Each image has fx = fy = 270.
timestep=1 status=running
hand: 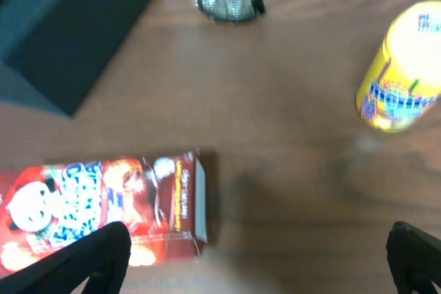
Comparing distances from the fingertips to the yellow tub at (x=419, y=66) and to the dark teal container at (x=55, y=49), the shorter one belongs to the yellow tub.
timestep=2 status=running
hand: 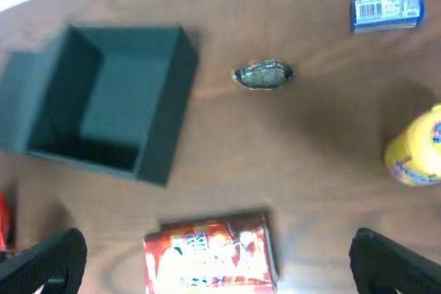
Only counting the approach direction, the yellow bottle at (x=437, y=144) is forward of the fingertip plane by 12.8 centimetres.
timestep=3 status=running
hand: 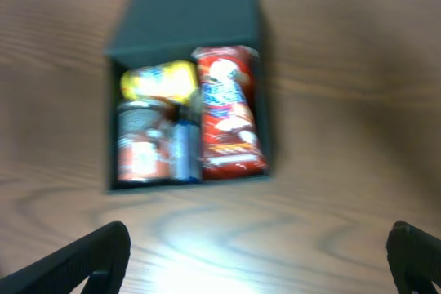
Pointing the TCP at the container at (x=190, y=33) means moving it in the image up.
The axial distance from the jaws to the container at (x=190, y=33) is 30.7 centimetres.
